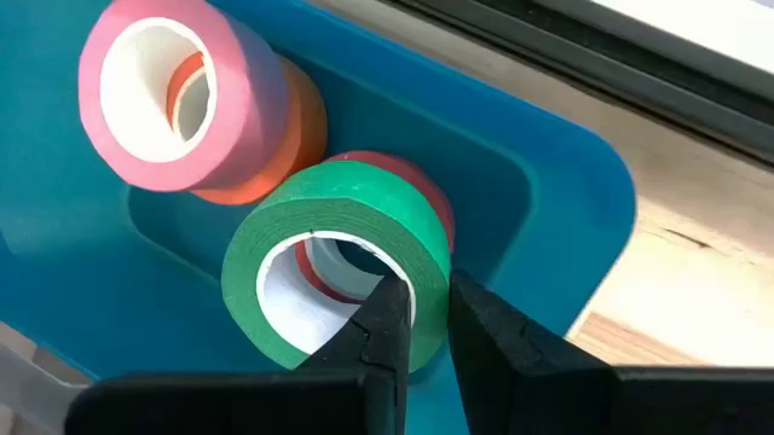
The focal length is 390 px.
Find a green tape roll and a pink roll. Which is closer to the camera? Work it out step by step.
Green tape roll: at (340, 199), depth ≈ 9.7 cm
Pink roll: at (159, 85), depth ≈ 12.6 cm
Comparison: 9.7 < 12.6
Closer: green tape roll
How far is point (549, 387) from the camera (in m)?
0.049
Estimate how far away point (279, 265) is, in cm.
11.5
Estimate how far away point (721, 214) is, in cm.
13.6
